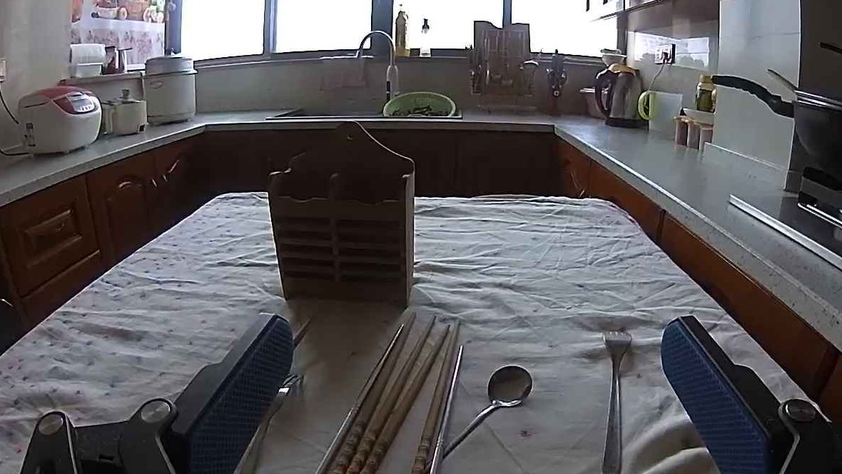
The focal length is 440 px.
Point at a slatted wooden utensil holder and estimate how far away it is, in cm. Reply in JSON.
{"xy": [342, 232], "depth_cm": 42.4}
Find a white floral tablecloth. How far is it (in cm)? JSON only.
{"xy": [539, 257], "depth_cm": 57.8}
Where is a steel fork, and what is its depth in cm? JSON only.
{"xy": [614, 403], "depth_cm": 30.2}
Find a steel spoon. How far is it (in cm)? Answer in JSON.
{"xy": [467, 425], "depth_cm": 28.4}
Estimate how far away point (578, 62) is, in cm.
213.9
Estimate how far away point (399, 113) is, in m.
1.877
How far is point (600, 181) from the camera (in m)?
1.104
